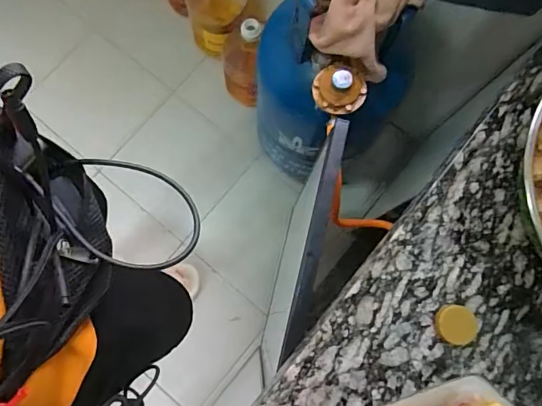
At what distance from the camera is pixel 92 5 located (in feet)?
4.623

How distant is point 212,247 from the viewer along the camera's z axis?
129.9 cm

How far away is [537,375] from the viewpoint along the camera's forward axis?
46.5 centimetres

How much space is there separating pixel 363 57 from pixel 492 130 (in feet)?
0.787

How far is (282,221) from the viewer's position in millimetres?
1265

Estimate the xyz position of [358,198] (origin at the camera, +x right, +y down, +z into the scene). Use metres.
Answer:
(0.249, -0.013, 1.282)

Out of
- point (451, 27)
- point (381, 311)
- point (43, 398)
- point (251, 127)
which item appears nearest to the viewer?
point (43, 398)

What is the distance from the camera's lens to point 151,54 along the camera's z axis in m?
1.415

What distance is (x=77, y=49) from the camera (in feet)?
4.605

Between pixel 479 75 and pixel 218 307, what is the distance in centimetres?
87.7

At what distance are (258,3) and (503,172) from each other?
0.996m

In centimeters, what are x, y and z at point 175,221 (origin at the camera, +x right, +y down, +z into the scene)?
(-27.0, 5.3, 125.0)

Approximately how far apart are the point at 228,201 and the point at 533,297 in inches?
37.39

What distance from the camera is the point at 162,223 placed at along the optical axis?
4.080 feet

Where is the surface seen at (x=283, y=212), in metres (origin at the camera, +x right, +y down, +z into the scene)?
(0.036, 0.028, 1.264)

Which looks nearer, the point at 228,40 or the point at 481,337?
the point at 481,337

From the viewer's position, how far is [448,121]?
1.119 m

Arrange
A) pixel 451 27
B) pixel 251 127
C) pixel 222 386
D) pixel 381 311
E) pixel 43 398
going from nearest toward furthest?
1. pixel 43 398
2. pixel 381 311
3. pixel 451 27
4. pixel 222 386
5. pixel 251 127

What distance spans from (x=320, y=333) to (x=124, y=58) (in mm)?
1246

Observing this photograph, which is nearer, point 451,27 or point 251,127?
point 451,27

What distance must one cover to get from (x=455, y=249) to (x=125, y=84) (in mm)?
1227

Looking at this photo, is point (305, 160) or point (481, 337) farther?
point (305, 160)

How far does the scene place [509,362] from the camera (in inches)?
18.37
